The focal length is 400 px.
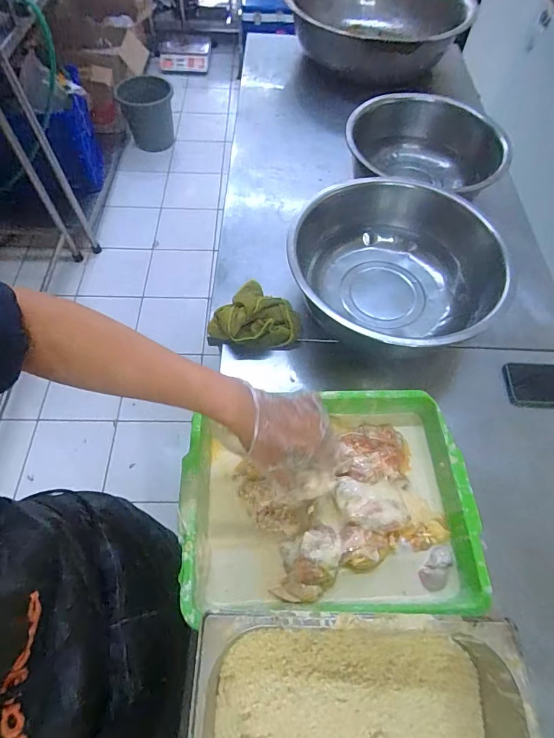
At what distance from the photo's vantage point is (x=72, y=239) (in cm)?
186.9

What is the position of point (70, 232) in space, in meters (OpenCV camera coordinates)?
(-0.962, -0.636, 1.845)

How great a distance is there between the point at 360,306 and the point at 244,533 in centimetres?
46.3

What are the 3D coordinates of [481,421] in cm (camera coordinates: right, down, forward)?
(34.9, 8.9, 67.5)

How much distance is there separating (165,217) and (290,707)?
6.885 ft

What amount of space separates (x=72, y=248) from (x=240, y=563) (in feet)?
6.120

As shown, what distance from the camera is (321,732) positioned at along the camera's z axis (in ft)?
1.334

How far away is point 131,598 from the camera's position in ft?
1.615

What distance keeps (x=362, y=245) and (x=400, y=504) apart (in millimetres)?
512

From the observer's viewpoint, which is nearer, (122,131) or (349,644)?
(349,644)

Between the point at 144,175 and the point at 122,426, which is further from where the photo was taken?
the point at 144,175

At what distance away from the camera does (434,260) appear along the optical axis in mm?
777

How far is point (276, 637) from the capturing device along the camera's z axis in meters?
0.441

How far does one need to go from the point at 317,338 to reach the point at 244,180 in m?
0.500

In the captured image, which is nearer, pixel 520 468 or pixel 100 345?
pixel 100 345

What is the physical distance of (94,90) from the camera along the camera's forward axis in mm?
2093

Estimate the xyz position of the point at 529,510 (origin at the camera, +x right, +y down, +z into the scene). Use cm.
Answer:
(39.3, 22.1, 61.7)

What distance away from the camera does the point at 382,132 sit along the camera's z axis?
924 millimetres

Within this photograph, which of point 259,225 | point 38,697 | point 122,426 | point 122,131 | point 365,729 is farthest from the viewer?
point 122,131

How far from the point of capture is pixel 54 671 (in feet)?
1.122

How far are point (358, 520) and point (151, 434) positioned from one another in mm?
1156

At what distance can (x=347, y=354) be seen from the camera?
0.722m

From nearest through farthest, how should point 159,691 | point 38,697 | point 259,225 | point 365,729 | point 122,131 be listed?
point 38,697
point 365,729
point 159,691
point 259,225
point 122,131
